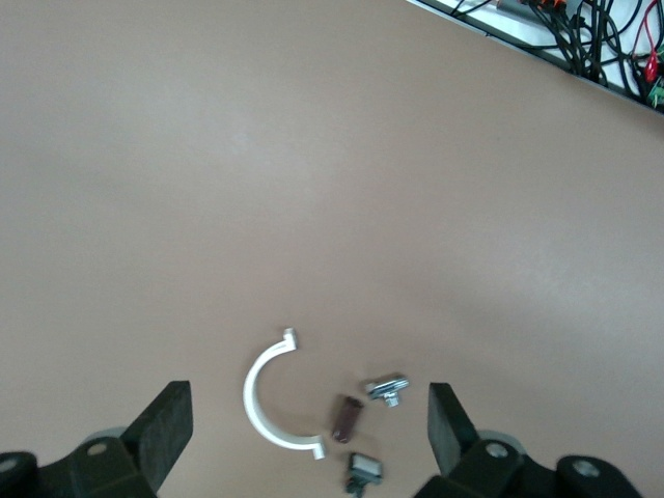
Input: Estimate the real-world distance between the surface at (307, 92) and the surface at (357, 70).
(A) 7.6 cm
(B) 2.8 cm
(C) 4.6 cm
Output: A
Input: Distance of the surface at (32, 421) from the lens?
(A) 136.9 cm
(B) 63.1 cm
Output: B
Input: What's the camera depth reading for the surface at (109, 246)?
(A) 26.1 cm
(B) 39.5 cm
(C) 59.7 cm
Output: C
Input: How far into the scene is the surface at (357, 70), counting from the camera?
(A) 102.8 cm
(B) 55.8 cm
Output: B
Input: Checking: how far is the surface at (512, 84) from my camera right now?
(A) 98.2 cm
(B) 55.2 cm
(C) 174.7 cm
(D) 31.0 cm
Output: B
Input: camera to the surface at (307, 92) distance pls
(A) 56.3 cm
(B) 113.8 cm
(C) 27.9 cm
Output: A
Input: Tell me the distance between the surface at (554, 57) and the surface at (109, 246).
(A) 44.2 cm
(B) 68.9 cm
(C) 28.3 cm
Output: B
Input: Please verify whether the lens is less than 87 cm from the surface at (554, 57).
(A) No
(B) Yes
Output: B
